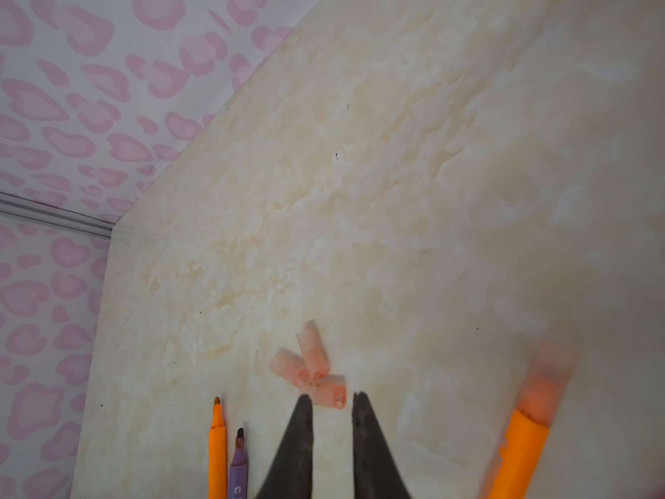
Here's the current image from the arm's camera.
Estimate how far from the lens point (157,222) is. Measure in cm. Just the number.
51.0
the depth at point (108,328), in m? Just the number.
0.542
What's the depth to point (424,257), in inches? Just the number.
7.7
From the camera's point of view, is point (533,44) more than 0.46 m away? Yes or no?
no
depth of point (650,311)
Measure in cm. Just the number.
12.8
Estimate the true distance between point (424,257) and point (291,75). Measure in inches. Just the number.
11.1
